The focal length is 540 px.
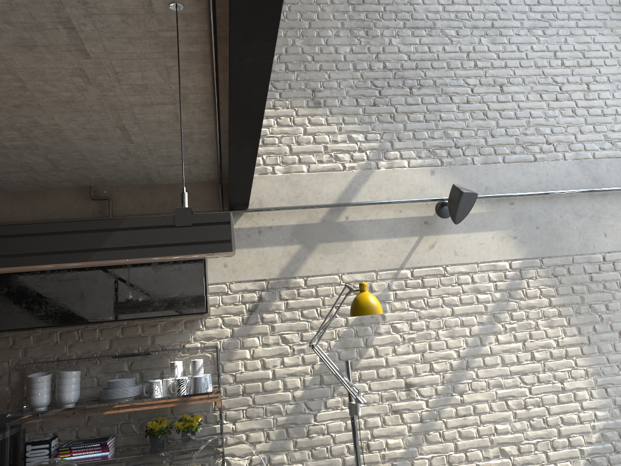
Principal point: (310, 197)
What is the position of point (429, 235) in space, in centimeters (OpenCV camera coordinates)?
(92, 29, 415)

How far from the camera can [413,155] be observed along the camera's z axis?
4288 millimetres

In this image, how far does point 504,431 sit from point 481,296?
3.17 feet

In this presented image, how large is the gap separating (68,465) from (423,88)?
11.7 ft

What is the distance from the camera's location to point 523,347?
4.05 m

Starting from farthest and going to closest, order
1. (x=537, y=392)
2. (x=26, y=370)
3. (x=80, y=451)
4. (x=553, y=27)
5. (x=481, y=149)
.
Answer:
(x=553, y=27) > (x=481, y=149) > (x=537, y=392) > (x=26, y=370) > (x=80, y=451)

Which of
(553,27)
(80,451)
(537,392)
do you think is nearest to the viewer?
(80,451)

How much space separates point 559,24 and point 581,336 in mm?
2700

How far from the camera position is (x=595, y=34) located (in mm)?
4828

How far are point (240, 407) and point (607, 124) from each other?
12.5 feet

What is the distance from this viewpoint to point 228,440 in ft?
7.80

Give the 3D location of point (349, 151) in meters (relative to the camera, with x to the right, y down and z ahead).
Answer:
(0.31, -0.37, 4.22)

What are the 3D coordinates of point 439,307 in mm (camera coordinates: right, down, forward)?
(972, 824, 4030)

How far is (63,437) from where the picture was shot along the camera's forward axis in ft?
11.3

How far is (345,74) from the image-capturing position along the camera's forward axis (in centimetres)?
436

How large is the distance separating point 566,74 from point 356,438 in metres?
3.51

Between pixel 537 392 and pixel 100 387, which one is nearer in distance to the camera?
pixel 100 387

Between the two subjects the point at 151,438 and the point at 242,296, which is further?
the point at 242,296

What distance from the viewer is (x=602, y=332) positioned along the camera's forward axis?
418cm

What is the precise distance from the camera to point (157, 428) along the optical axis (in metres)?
3.37

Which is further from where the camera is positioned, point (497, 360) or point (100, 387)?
point (497, 360)

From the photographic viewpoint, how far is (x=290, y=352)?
3789mm

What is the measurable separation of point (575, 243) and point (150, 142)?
11.0 ft
